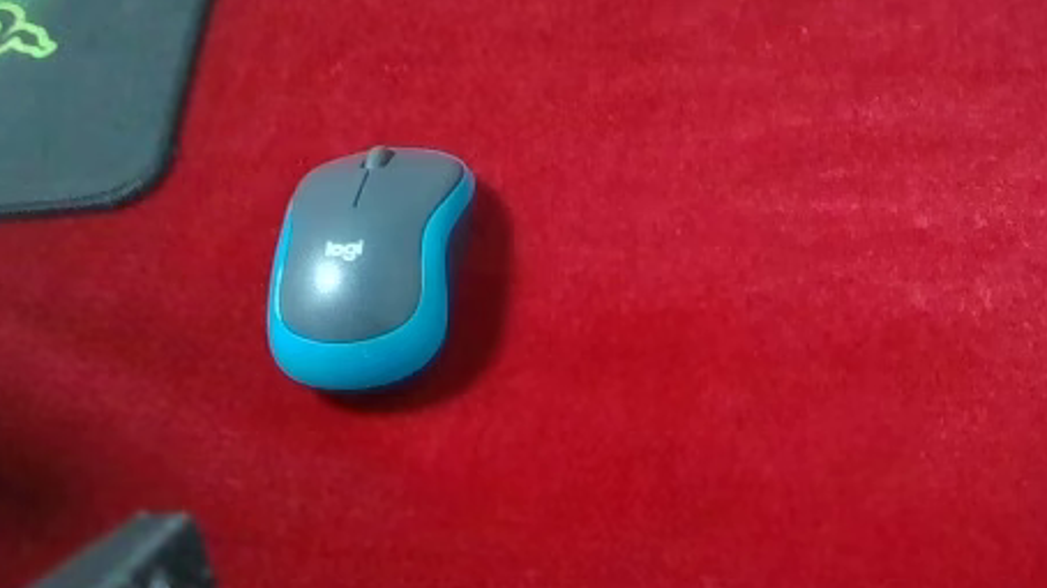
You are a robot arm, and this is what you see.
Question: how wide the mouse is?
Answer: 54 millimeters.

Question: Checking: how far is the mouse from my camera right now?
Answer: 425 millimeters.

